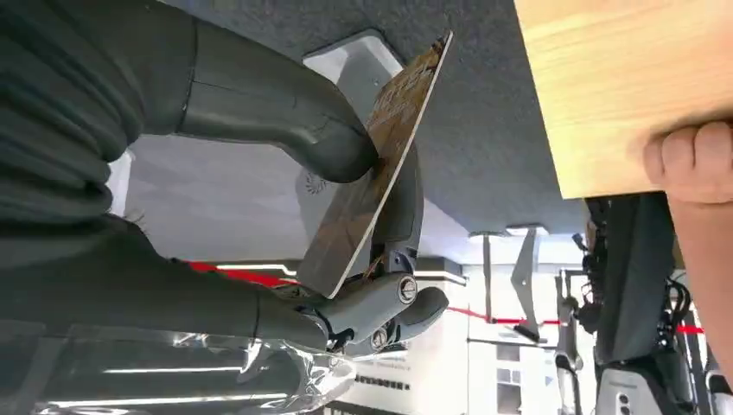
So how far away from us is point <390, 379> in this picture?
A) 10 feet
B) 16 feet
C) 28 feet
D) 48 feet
B)
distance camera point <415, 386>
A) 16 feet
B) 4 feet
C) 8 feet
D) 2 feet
A)
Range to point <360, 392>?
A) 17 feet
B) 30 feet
A)
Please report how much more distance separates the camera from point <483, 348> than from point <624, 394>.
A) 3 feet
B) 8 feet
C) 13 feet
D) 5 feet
C)
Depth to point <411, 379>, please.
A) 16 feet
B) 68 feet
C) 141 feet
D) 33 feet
A)
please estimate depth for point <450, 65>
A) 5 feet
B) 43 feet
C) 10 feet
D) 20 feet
A)
